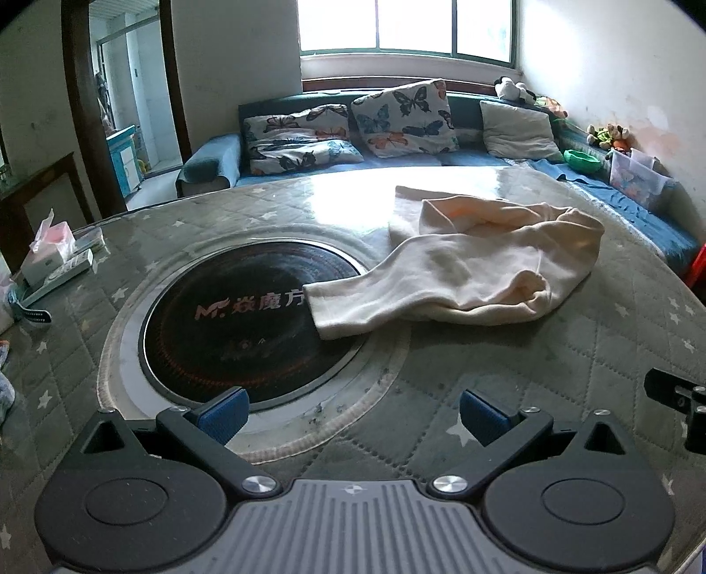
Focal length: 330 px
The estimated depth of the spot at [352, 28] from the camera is 194.6 cm.
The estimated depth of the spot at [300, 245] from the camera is 38.1 cm.
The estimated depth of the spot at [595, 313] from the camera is 27.2 cm.
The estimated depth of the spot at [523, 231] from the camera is 34.0 cm.
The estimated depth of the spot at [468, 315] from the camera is 25.2 cm.
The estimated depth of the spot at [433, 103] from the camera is 167.3 cm.
